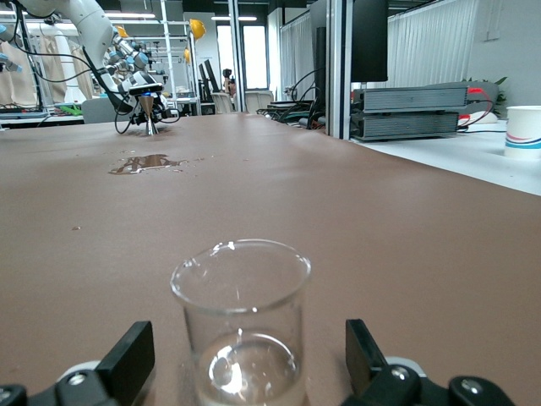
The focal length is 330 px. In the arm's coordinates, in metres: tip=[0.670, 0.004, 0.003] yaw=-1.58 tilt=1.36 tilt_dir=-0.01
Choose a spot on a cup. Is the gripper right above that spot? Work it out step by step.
Cup: at (239, 291)
Spot straight below the gripper: (252, 341)
Gap right in the picture ~ -0.009 m
Gap up in the picture ~ 0.044 m
Picture right, in the arm's axes = (cos(yaw), sin(yaw)) = (cos(-1.58), sin(-1.58)) = (-0.009, -1.000)
Picture up, in the arm's axes = (-sin(yaw), cos(yaw)) = (1.000, -0.009)
Move = gap right * picture right + gap up * picture up = -0.009 * (-0.009, -1.000) + 0.044 * (1.000, -0.009) = (0.044, 0.009) m
Goal = tip + move = (0.670, 0.004) + (0.044, 0.009) = (0.714, 0.013) m
Distance to move = sqrt(0.044**2 + 0.009**2) = 0.045 m
Lined up (within 0.02 m)? 0.045 >= 0.02, so no
